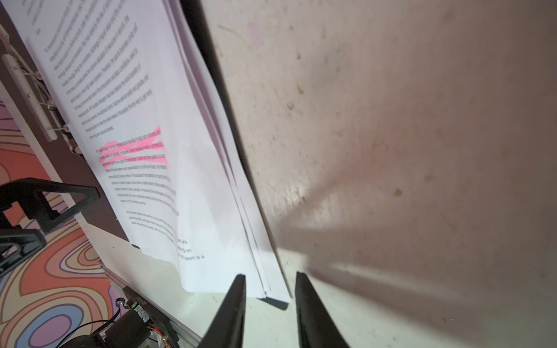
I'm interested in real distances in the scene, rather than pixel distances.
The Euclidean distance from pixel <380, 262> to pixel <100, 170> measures 0.268 m.
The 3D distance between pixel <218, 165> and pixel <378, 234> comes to 0.077 m.
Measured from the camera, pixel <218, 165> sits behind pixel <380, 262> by 0.025 m.
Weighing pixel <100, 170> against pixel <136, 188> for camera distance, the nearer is pixel <136, 188>.
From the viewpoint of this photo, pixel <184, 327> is 0.306 m away.
